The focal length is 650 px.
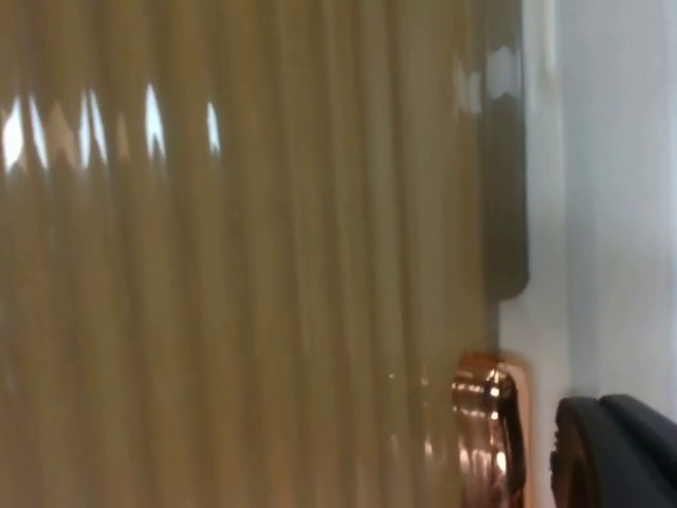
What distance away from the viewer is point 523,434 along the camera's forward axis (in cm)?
12.5

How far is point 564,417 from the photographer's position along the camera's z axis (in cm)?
13.5

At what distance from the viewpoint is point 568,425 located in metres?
0.131
